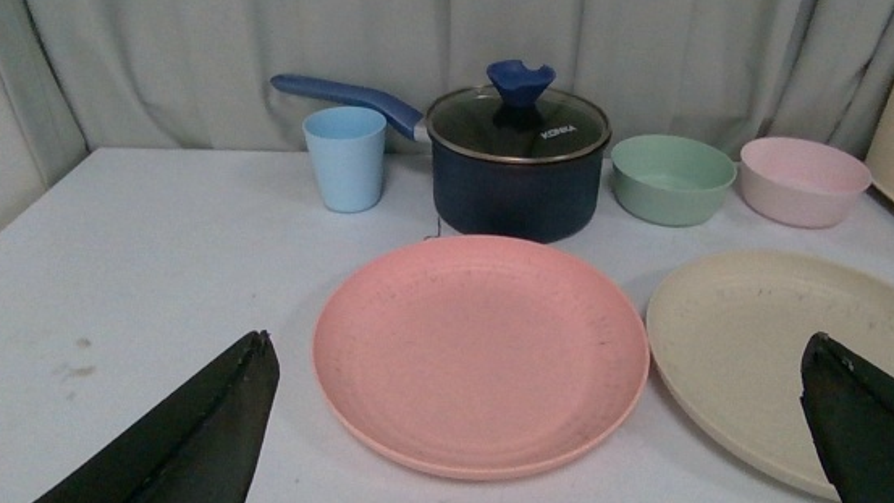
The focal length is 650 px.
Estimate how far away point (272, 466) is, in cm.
38.2
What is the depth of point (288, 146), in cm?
71.9
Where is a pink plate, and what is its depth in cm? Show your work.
Location: (480, 351)
Endpoints: (312, 359), (649, 359)
Size in the image = 649 - 312 = 337 px
Real size ~ 21.9 cm
Distance = focal length * real size / size in the image = 650 * 21.9 / 337 = 42.2 cm
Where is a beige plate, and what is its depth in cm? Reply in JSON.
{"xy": [742, 346], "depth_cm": 46.1}
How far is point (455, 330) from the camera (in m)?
0.480
